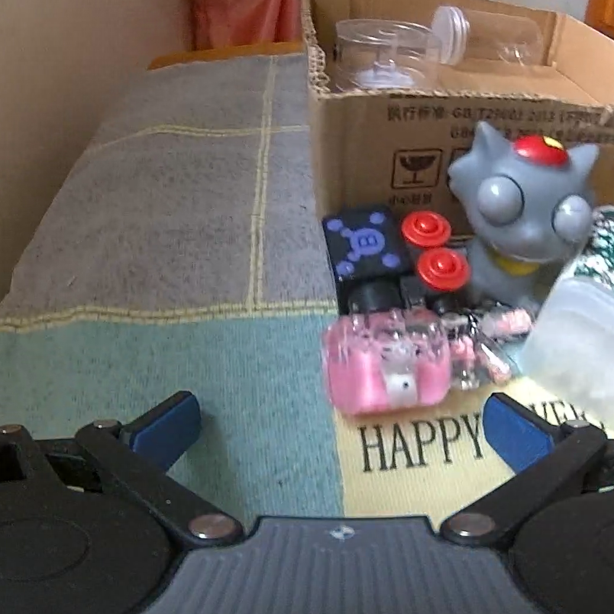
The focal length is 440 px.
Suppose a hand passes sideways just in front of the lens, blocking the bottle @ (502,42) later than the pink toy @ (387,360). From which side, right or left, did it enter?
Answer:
Left
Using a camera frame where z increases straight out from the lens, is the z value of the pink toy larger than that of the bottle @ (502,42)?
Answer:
No
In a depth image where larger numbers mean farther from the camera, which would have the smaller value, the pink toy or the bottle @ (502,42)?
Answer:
The pink toy
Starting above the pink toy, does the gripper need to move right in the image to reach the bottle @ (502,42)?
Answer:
Yes
